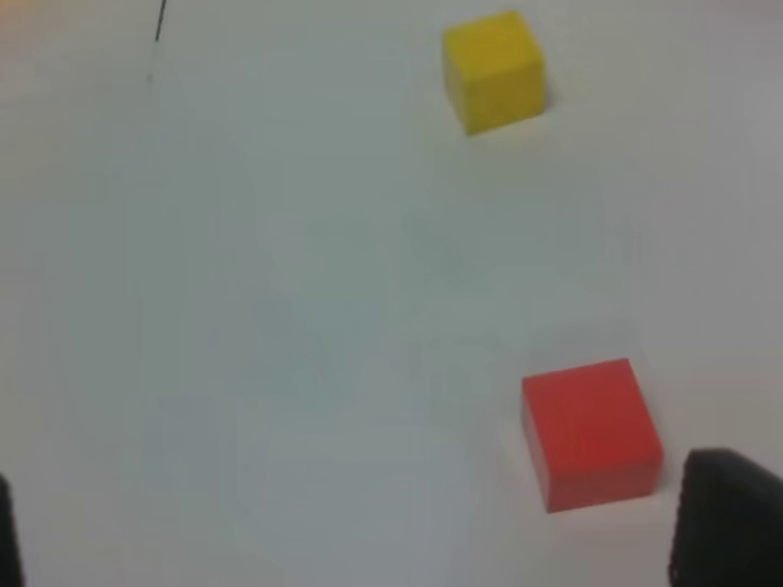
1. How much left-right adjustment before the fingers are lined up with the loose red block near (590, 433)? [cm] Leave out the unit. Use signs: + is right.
9.7
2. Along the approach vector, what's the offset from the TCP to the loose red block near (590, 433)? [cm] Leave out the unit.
16.1
